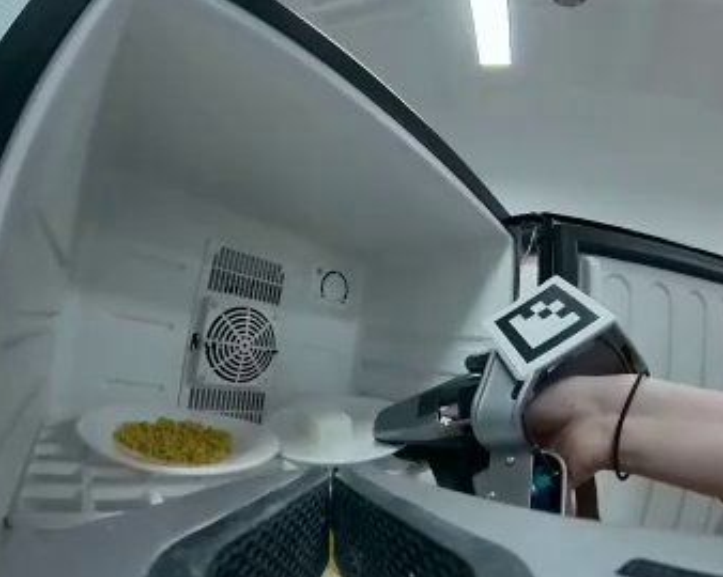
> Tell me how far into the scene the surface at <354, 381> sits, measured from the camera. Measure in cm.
43.1 cm from the camera.
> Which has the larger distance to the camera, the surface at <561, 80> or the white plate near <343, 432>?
The surface at <561, 80>.
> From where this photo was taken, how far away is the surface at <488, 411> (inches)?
6.8 in.
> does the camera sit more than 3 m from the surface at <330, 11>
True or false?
False.
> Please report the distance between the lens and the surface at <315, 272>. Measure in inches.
Roughly 15.9 in from the viewpoint.
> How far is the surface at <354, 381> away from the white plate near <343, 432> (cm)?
Looks like 20.7 cm.
